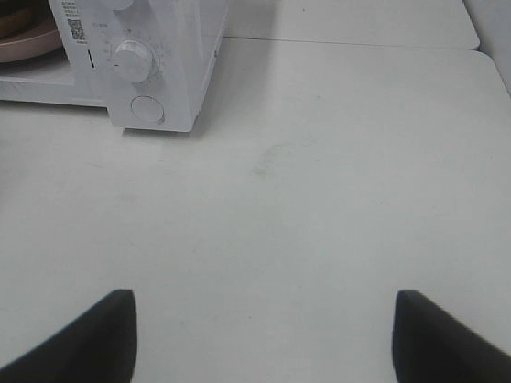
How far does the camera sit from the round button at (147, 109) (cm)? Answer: 50.4 centimeters or so.
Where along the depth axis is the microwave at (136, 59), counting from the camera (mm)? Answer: 441 millimeters or so.
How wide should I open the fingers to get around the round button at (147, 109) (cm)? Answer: Roughly 3.5 centimeters.
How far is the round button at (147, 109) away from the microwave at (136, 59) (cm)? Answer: I'd say 7.3 centimeters.
